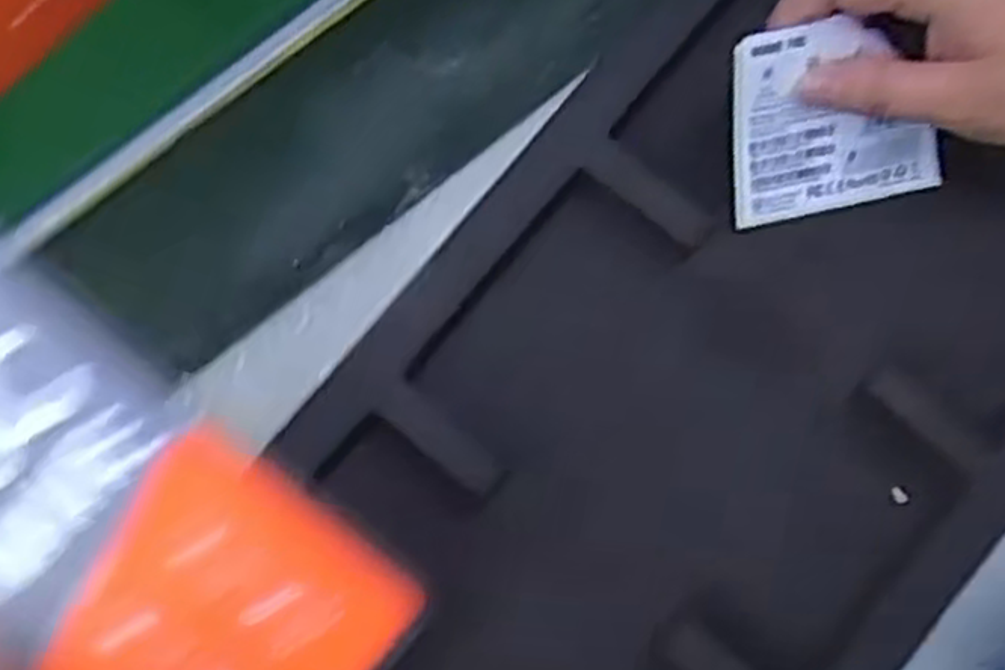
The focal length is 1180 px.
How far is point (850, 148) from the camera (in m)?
0.420
